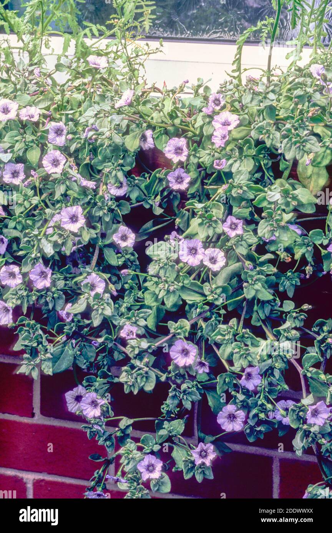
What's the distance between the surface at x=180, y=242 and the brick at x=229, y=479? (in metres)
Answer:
0.351m
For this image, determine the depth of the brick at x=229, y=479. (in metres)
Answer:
0.895m
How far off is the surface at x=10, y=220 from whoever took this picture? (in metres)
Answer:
0.826m
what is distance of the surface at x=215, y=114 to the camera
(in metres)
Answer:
0.761m
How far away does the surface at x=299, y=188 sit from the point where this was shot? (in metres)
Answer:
0.745m
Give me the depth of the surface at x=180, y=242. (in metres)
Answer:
0.770m
